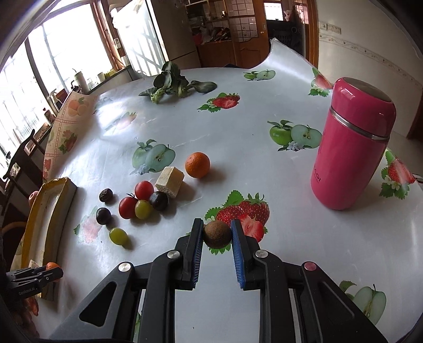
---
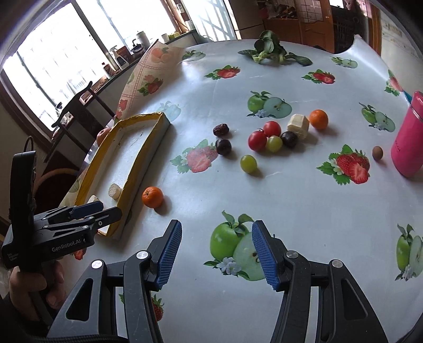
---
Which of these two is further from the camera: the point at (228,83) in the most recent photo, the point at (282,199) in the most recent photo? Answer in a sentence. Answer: The point at (228,83) in the most recent photo is deeper.
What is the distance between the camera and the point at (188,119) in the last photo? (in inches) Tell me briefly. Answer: Maybe 13.7 in.
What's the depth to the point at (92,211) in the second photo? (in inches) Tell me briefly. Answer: About 7.5 in.
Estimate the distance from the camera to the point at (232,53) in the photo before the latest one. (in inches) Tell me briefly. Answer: Its depth is about 60.0 in.
